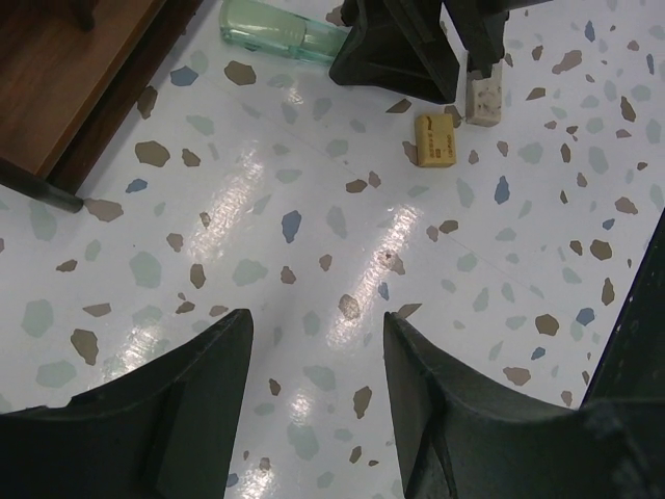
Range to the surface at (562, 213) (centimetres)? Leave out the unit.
29
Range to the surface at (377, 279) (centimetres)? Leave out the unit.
25
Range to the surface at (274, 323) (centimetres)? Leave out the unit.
24
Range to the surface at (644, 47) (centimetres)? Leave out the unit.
31
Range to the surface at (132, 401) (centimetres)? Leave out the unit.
7
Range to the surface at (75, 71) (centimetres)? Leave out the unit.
18
